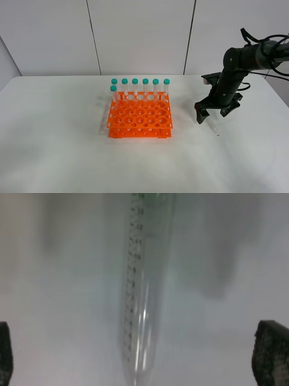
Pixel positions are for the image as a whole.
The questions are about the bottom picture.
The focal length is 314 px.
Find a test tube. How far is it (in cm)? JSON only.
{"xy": [148, 277], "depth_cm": 15.0}
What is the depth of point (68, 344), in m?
0.161
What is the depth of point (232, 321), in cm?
15.5
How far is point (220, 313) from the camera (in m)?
0.154
